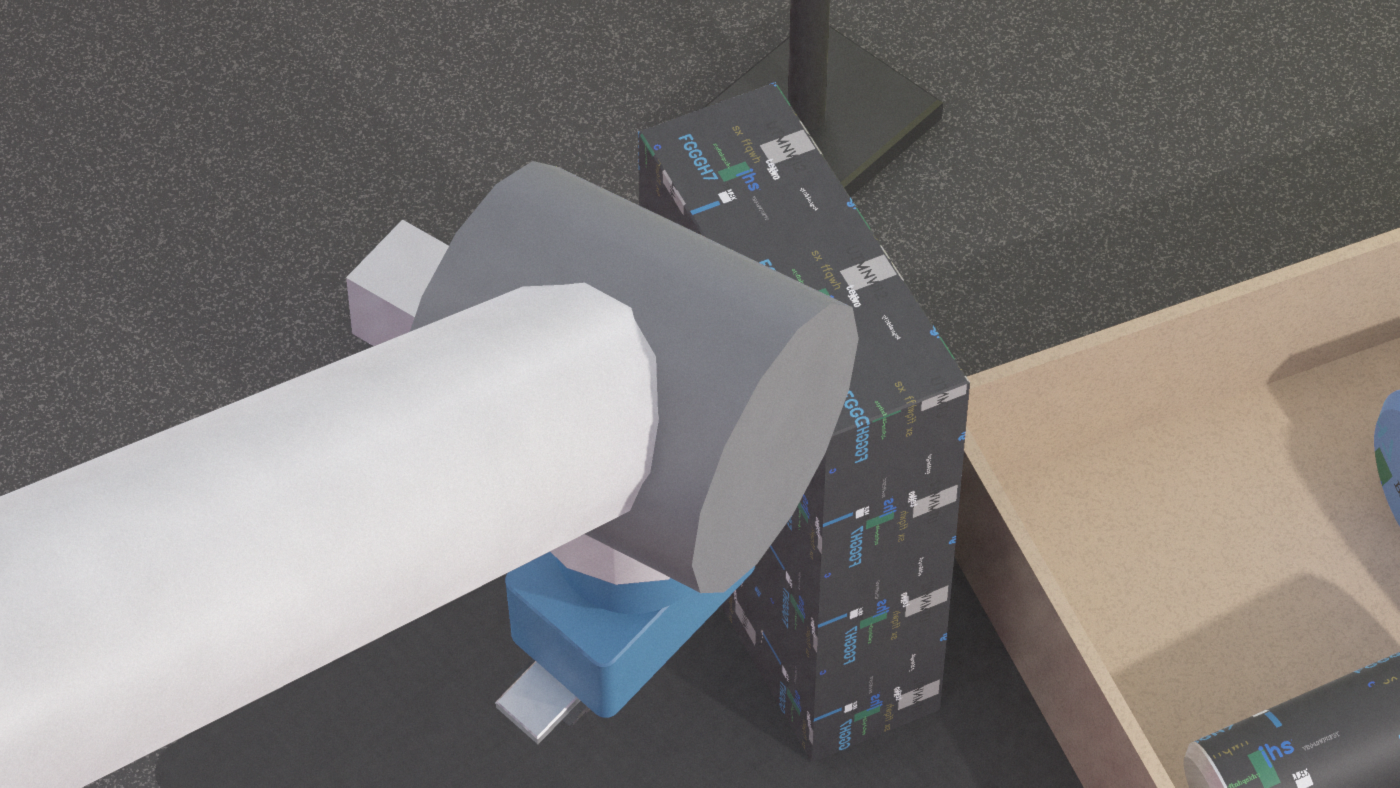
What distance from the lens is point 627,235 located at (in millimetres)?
1004

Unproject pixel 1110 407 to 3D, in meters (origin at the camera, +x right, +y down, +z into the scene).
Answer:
(0.172, 0.006, 1.700)

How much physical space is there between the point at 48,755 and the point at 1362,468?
3.289 ft

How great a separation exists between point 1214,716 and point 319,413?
808 mm

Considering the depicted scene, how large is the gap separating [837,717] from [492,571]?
2.242 ft

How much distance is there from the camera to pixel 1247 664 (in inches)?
65.02

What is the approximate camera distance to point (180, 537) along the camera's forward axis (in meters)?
0.835

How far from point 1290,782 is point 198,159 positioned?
58.5 centimetres

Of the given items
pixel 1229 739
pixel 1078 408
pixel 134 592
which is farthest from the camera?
pixel 1078 408

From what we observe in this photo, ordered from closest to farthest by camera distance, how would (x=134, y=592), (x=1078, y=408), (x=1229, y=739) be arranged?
(x=134, y=592) → (x=1229, y=739) → (x=1078, y=408)

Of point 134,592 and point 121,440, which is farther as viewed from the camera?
point 121,440

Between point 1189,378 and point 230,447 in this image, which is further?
point 1189,378

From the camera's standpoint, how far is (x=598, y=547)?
3.465 ft

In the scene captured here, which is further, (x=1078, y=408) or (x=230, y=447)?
(x=1078, y=408)

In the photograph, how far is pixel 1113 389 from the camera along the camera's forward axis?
169.0cm

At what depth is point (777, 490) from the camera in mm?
1027

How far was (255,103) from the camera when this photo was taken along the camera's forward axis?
6.019 ft

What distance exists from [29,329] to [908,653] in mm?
426

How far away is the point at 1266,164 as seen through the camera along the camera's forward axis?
1815mm

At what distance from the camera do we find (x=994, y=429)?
1676 millimetres

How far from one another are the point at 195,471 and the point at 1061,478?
0.891 meters

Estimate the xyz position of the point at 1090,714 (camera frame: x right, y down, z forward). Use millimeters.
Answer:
(152, 125, 1582)

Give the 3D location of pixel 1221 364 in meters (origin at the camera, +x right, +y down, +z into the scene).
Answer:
(0.219, -0.012, 1.709)
